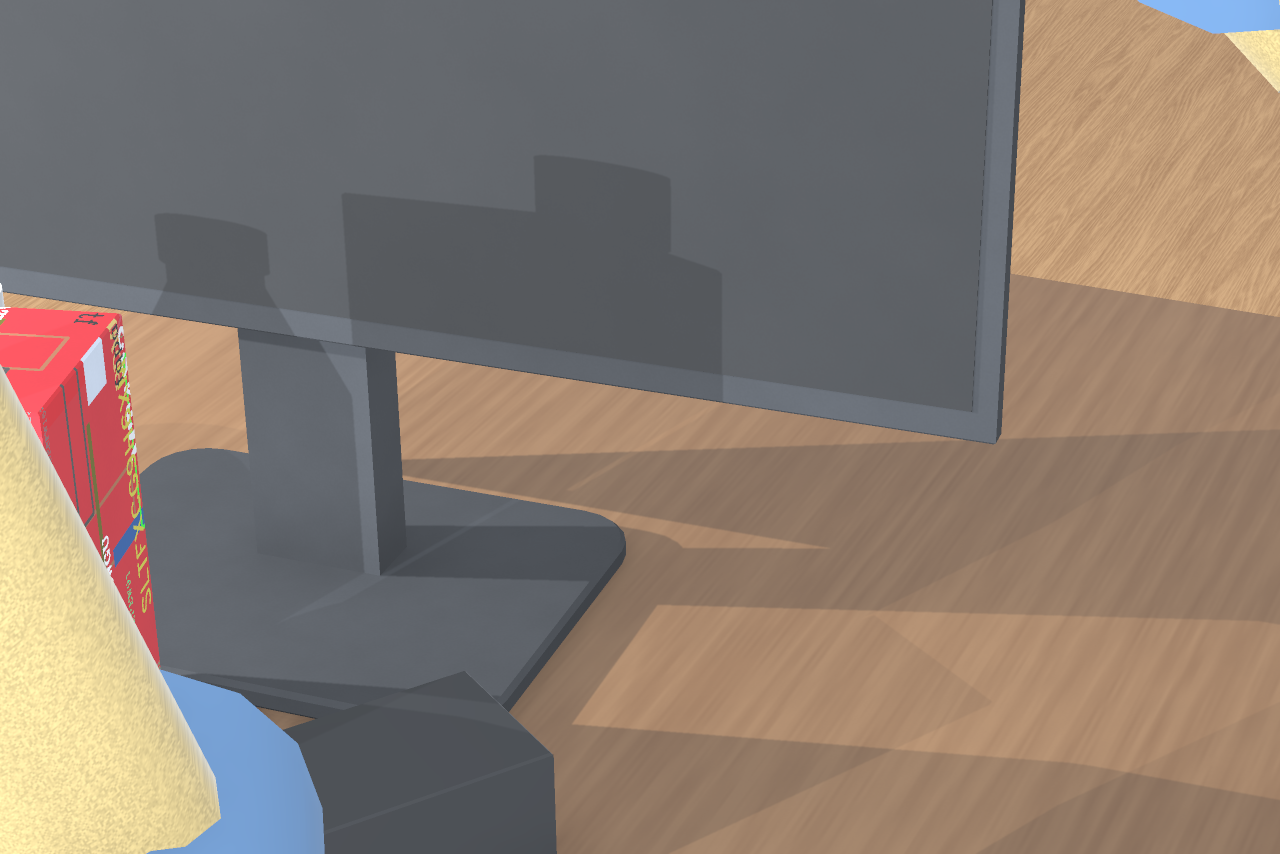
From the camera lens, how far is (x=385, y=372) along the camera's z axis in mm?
1026

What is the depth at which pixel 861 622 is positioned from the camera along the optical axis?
3.390 feet

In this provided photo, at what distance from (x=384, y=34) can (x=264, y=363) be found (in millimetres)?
158

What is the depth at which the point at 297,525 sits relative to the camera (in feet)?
3.460

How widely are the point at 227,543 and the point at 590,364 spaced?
0.661 feet

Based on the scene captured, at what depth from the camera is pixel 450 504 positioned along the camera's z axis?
1.103 meters

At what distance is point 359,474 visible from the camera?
1033 mm

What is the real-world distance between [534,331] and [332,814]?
22.0 centimetres

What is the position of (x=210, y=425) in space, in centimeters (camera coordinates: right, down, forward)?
(-19.5, -0.1, 119.4)

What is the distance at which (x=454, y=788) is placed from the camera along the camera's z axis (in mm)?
831

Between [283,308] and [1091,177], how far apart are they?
263.7 centimetres

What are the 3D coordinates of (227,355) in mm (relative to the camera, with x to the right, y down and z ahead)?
(-197, -34, 1261)

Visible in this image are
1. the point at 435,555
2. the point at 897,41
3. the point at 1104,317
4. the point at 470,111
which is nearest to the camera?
the point at 897,41

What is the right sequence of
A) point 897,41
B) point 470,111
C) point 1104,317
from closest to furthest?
1. point 897,41
2. point 470,111
3. point 1104,317

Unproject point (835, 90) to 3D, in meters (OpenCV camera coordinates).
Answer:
(0.065, -0.112, 0.880)

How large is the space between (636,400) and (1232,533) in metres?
0.280

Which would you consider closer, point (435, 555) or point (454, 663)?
point (454, 663)

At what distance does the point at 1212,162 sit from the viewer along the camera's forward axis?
11.674ft

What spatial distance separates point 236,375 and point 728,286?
0.385 meters

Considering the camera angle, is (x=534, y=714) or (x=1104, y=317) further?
(x=1104, y=317)

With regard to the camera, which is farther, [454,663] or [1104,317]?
[1104,317]

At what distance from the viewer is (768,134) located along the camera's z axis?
0.896 meters

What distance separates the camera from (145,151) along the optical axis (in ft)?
3.249
